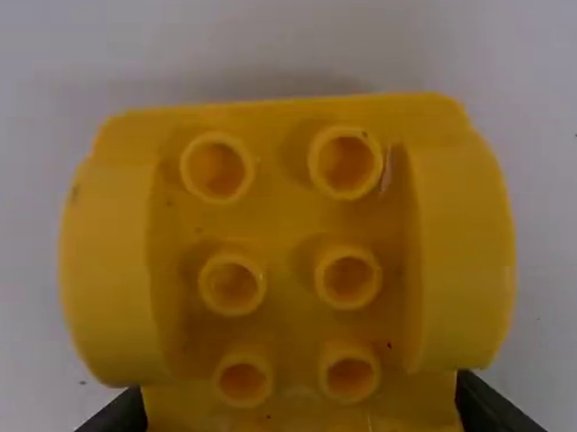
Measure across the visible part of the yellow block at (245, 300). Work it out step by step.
Actual size: about 5.8 cm
Opposite edges: (62, 300), (513, 300)
Size in pixels = 513 - 62 = 451 px
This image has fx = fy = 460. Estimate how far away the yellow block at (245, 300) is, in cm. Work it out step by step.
Distance = focal length * actual size / size in pixels = 460 * 5.8 / 451 = 5.9 cm
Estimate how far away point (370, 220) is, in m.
0.063
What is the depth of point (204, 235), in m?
0.063
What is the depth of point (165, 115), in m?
0.063
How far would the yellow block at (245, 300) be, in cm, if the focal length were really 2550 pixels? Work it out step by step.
Distance = focal length * actual size / size in pixels = 2550 * 5.8 / 451 = 32.8 cm
